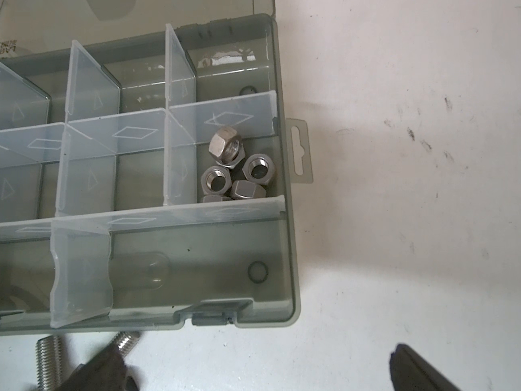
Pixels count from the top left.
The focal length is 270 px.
If the photo were mistakenly rotated 180 degrees and then flipped left-to-right, which side of centre would the translucent grey plastic organizer case seen at (51, 225) be on, left or right? left
Cutting the photo along a vertical line between the silver nut seen at (246, 190) and the case lid, which half, left or right, would the case lid end up in? left
Turning the picture a quarter turn clockwise, is the case lid then below or above the silver nut seen at (246, 190)? above
Rotating the picture 90 degrees counterclockwise, which would sit farther left, the silver nut seen at (246, 190) or the case lid? the case lid
After a quarter turn clockwise of the image, which of the case lid or the silver nut seen at (246, 190) lies closer to the right edge? the case lid
Compared with the right side of the image, does the left side show less or more of the translucent grey plastic organizer case seen at (51, 225)? more
